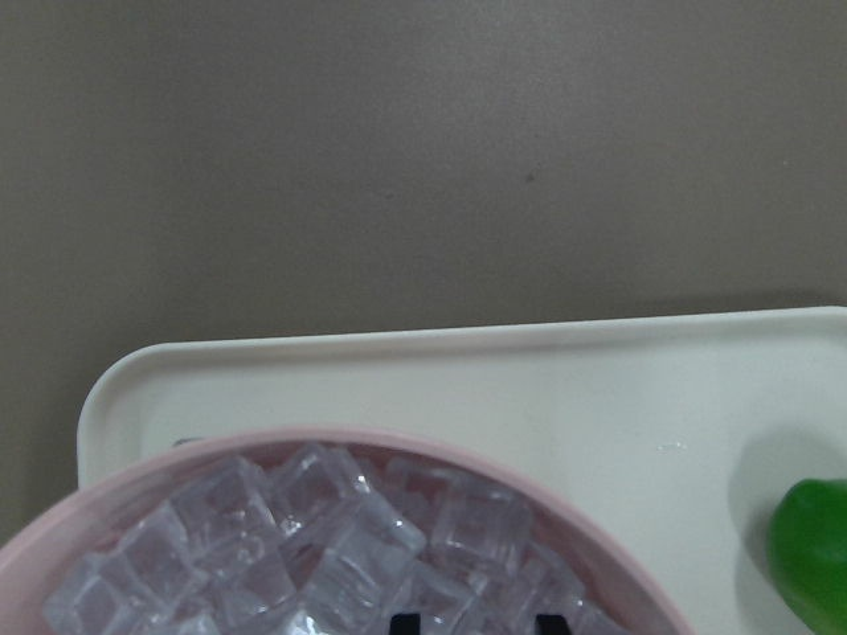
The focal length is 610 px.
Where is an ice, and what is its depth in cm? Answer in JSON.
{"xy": [483, 521], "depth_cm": 16.5}
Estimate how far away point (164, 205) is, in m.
0.239
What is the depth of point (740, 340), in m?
0.235
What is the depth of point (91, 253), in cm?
23.8
